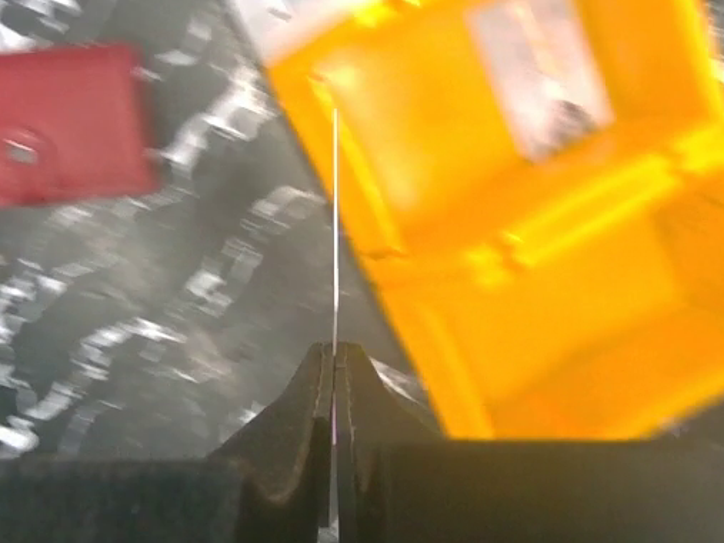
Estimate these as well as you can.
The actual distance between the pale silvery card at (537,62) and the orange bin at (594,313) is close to 15.1 centimetres.
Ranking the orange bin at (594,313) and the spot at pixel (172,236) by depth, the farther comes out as the orange bin at (594,313).
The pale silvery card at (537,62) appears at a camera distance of 33.7 centimetres.
